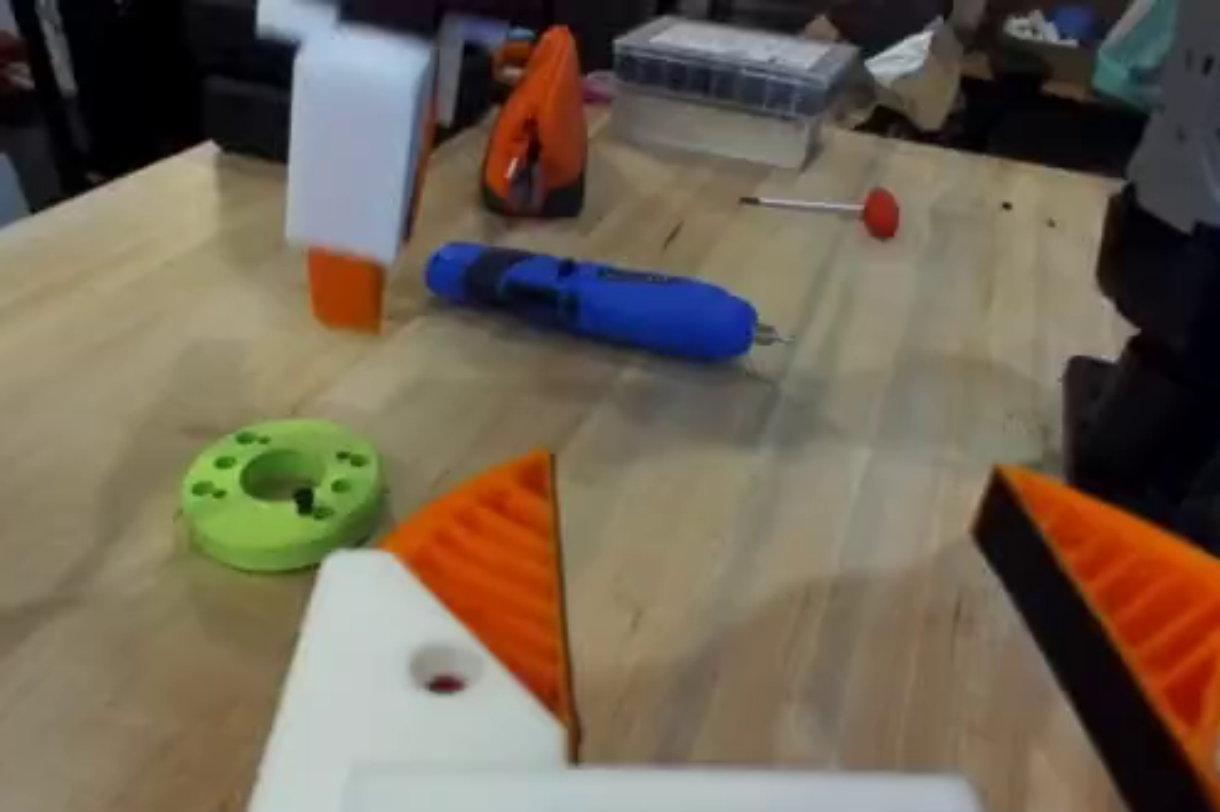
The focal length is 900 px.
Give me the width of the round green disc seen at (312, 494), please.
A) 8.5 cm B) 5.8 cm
A)
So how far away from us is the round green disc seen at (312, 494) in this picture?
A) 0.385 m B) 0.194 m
A)
